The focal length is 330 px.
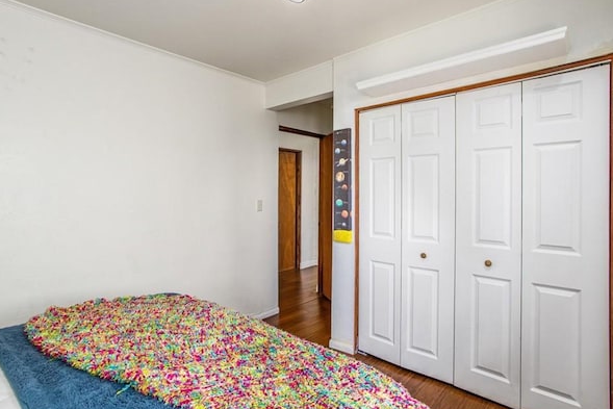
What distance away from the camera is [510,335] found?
195cm

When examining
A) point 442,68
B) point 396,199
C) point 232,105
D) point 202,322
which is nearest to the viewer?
point 202,322

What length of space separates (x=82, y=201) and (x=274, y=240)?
1.86 metres

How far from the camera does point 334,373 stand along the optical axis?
1136mm

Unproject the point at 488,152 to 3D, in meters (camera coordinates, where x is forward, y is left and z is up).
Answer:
(2.03, -1.15, 0.33)

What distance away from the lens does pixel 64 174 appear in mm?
2233

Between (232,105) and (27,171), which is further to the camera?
(232,105)

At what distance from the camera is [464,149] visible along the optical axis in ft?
6.97

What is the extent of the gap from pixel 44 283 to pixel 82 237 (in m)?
0.35

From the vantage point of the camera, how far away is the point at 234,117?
3.27 meters

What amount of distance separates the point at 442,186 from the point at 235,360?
1724mm

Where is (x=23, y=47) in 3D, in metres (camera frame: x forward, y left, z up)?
(2.09, 1.75, 0.97)

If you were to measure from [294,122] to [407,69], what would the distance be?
1.96 metres

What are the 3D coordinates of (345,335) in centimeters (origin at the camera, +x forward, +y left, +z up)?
(279, -34, -113)

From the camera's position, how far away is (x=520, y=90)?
190 cm

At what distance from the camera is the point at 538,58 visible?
70.5 inches

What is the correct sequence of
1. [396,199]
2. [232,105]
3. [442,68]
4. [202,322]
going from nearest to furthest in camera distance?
[202,322] < [442,68] < [396,199] < [232,105]

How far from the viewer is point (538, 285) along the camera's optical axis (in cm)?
186

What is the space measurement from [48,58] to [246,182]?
1.74m

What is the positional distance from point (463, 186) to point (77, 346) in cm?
223

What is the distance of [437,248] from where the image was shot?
2266 mm

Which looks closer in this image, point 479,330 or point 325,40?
point 479,330
